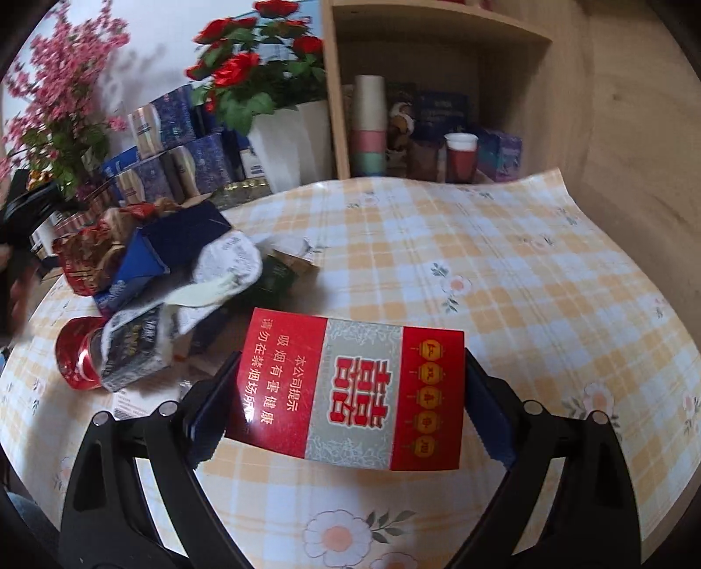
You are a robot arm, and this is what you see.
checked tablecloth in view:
Y.
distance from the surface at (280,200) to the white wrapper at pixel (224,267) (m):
0.304
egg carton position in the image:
Not visible.
